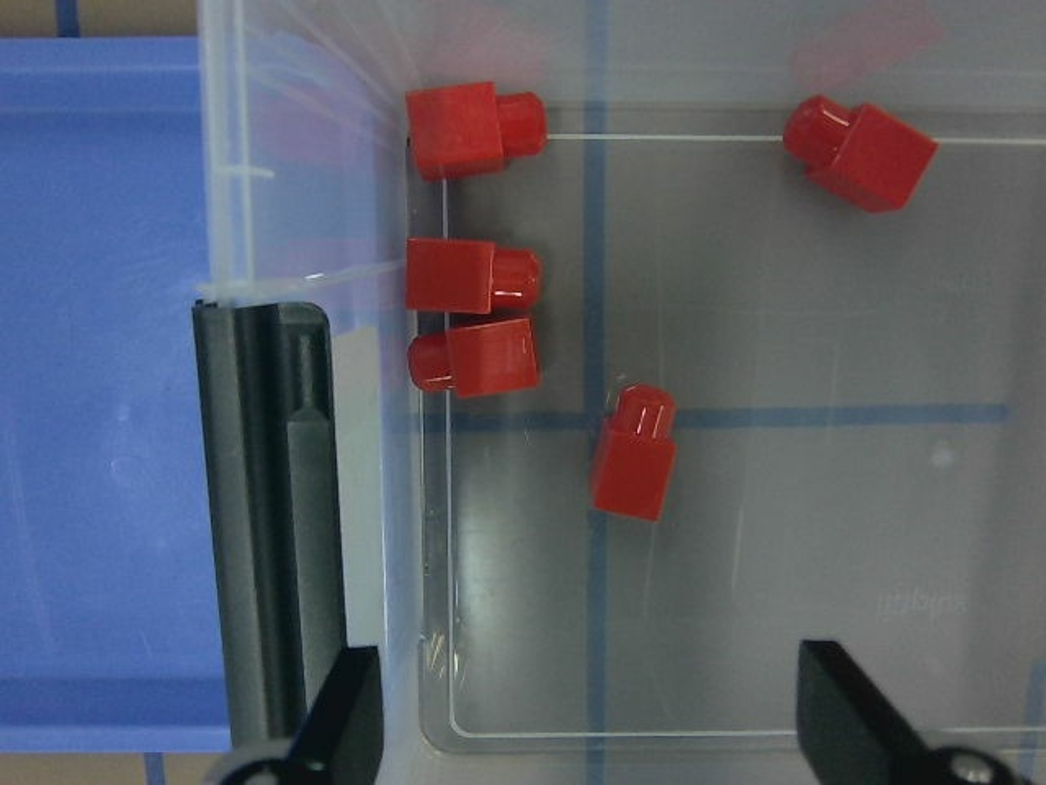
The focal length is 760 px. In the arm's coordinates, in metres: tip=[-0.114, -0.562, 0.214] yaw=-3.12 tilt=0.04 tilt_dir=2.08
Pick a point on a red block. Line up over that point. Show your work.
Red block: at (862, 154)
Going straight down, the gripper lands at: (546, 445)
Error right in the picture ≈ 0.133 m
Error up in the picture ≈ 0.130 m
Picture right, in the arm's axes = (cos(yaw), sin(yaw)) = (cos(-3.12), sin(-3.12)) = (-1.000, -0.022)
Picture up, in the arm's axes = (-sin(yaw), cos(yaw)) = (0.022, -1.000)
Move = error right * picture right + error up * picture up = 0.133 * (-1.000, -0.022) + 0.130 * (0.022, -1.000) = (-0.130, -0.133) m
Target = tip + move = (-0.114, -0.562) + (-0.130, -0.133) = (-0.244, -0.695) m
Length of the move = sqrt((-0.130)^2 + (-0.133)^2) = 0.186 m
Already lined up (within 0.02 m)? 0.186 >= 0.02, so no
